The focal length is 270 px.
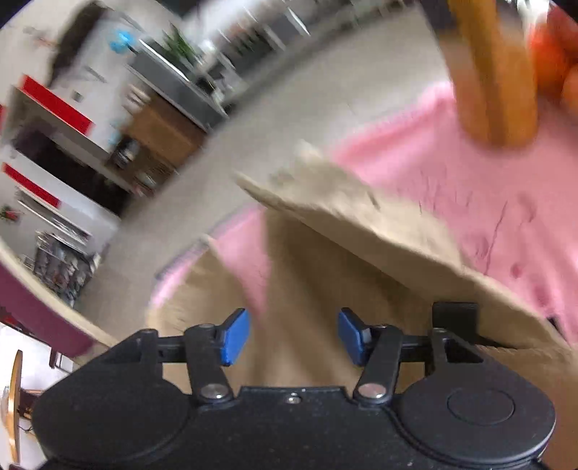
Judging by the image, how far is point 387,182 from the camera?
0.23 meters

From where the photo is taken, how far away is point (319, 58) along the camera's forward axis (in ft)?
4.80

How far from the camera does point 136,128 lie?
63.49 inches

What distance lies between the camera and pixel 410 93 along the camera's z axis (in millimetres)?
800

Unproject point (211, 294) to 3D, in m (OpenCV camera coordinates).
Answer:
(-0.106, 0.056, 0.322)

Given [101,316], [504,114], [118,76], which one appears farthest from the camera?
[101,316]

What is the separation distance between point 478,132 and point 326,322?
0.675 feet

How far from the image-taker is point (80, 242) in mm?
2876

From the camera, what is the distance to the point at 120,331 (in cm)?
142.5

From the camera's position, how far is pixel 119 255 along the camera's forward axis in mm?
2238

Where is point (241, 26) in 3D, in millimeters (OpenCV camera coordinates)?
(-368, -1520, 1322)

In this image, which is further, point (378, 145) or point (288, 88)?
point (288, 88)

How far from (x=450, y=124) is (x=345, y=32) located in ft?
6.34

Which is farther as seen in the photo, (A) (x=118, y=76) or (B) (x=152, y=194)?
(B) (x=152, y=194)

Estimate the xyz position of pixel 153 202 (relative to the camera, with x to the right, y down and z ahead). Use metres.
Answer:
(-1.269, -0.421, 2.126)

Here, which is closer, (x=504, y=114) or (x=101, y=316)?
(x=504, y=114)

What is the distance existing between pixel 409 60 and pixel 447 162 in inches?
43.48

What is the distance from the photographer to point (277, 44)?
1382 millimetres

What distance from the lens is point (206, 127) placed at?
188.1 cm

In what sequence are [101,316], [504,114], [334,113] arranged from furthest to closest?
[101,316], [334,113], [504,114]

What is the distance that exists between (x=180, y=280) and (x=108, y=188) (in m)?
3.77

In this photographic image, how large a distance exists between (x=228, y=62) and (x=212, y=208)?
46.82 inches

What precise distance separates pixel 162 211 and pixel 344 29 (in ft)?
6.31
